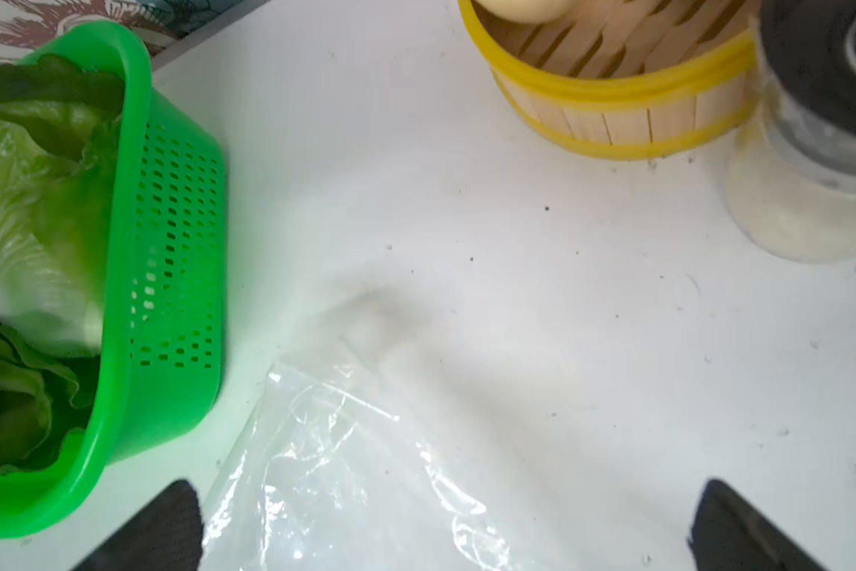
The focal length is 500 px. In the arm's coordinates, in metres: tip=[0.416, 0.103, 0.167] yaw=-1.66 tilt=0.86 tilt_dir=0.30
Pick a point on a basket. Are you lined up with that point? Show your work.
Basket: at (160, 366)
Where the gripper would land if lowered straight down: (583, 442)
Error right in the image ~ -0.213 m
Error up in the image ~ 0.031 m
Image right, in the arm's axes = (cos(yaw), sin(yaw)) = (cos(-1.66), sin(-1.66)) = (-0.089, -0.996)
Image up, in the arm's axes = (-sin(yaw), cos(yaw)) = (0.996, -0.089)
Move = error right * image right + error up * image up = -0.213 * (-0.089, -0.996) + 0.031 * (0.996, -0.089) = (0.050, 0.209) m
Target = tip + move = (0.416, 0.103) + (0.050, 0.209) = (0.466, 0.312) m
Length of the move = sqrt(0.050**2 + 0.209**2) = 0.215 m
Lined up (within 0.02 m)? 0.215 >= 0.02, so no
